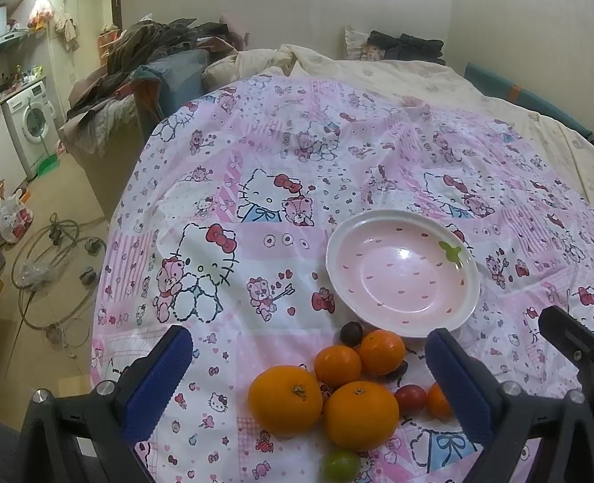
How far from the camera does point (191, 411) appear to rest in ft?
0.62

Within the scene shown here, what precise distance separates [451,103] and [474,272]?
3.136 ft

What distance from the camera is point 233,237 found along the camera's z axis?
0.34m

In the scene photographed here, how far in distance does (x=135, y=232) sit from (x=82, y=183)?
150.1cm

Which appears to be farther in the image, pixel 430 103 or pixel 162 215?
pixel 430 103

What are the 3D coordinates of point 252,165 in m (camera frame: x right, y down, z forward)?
(-0.077, -0.130, 0.458)

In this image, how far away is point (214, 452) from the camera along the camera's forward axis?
6.59 inches

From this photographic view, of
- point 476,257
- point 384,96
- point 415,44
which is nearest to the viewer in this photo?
point 476,257

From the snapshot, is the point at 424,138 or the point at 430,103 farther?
the point at 430,103

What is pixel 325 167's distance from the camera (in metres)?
0.48

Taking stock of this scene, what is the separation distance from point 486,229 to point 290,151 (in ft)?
1.24

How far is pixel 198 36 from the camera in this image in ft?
2.26

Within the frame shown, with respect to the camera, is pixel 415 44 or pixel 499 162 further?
pixel 415 44

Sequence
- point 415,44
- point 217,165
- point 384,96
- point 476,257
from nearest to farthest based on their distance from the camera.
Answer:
1. point 476,257
2. point 217,165
3. point 384,96
4. point 415,44

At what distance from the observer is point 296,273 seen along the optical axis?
1.027ft

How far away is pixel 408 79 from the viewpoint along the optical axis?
105.8 cm

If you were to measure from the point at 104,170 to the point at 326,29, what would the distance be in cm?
140.3

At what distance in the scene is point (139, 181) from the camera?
38.2cm

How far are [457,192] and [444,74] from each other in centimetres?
105.9

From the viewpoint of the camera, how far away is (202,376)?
0.22 metres

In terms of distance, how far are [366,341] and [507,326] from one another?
0.20m

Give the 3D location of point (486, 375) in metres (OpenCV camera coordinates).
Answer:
(0.058, 0.041, 0.062)

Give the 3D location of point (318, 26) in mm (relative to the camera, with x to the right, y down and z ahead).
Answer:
(112, -1257, 1248)
